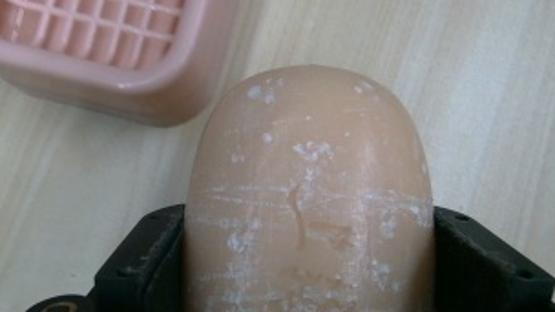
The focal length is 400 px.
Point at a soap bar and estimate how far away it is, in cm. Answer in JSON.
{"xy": [307, 243], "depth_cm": 7.4}
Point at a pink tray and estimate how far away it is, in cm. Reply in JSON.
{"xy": [86, 44], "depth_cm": 13.8}
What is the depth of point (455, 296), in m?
0.08
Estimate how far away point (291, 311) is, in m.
0.07
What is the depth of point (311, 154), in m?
0.08
